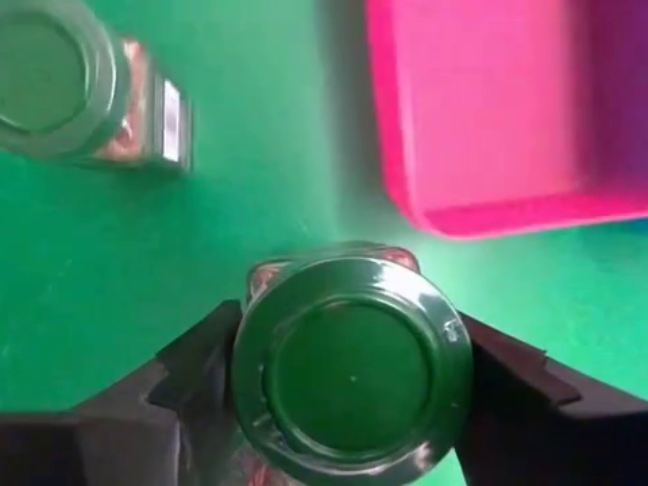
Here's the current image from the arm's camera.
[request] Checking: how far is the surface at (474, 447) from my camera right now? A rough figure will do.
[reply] 0.09 m.
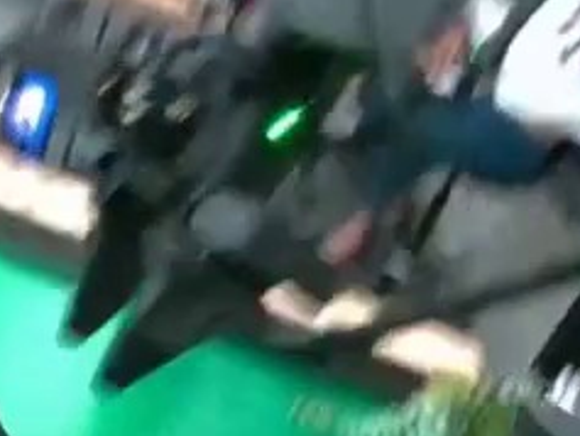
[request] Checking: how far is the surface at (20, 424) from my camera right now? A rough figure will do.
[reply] 0.57 m.
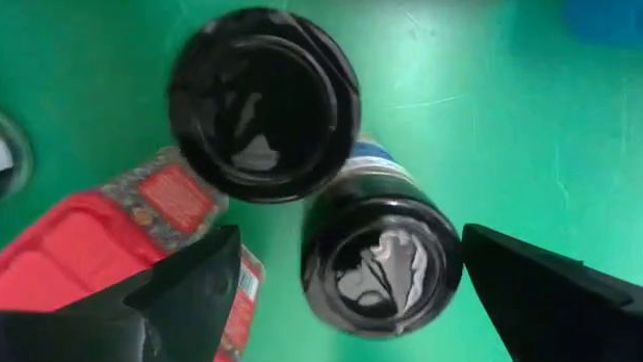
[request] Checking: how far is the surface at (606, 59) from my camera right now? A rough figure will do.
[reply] 0.17 m.
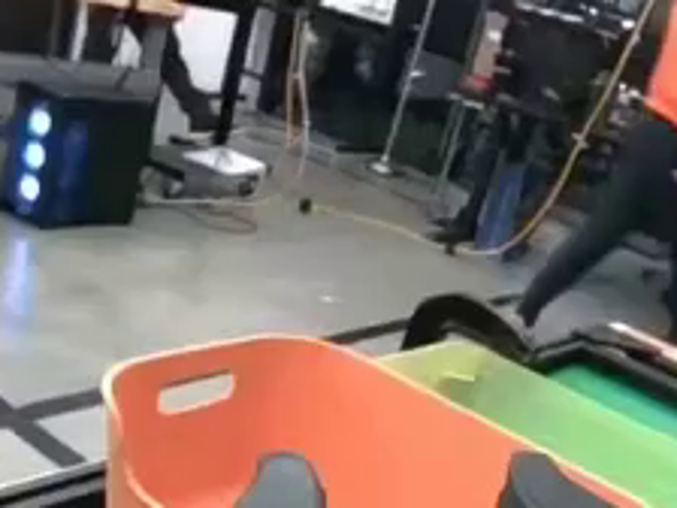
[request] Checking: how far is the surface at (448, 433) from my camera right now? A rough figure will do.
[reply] 0.43 m.
